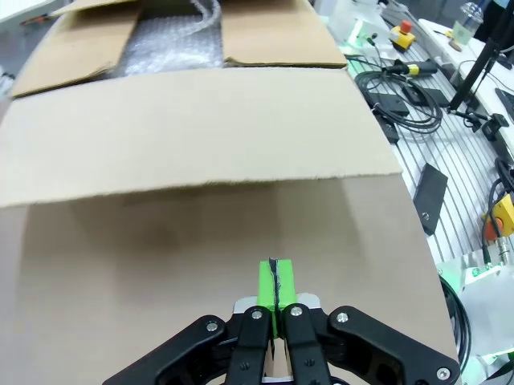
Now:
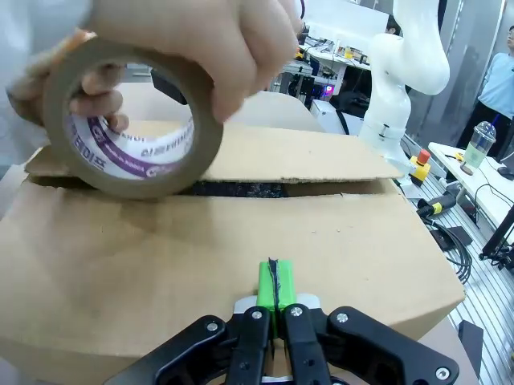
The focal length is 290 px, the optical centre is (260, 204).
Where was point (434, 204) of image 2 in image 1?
[410, 65]
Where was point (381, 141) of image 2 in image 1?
[354, 5]
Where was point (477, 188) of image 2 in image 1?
[461, 62]
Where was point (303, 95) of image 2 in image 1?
out of view
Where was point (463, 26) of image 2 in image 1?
out of view
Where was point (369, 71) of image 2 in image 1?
out of view
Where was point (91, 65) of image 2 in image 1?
out of view
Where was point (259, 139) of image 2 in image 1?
out of view
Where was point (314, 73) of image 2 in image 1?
out of view
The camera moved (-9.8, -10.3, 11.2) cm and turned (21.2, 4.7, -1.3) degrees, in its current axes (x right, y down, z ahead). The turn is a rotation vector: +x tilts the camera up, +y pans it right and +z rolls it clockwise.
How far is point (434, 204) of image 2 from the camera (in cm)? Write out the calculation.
Match in image 1: (410, 65)
Lens distortion: too large to triangulate
Depth by eye: about 65.7 cm
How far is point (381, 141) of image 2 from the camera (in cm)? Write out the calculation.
Match in image 1: (354, 5)
Lens distortion: too large to triangulate
Depth by eye: about 65.8 cm
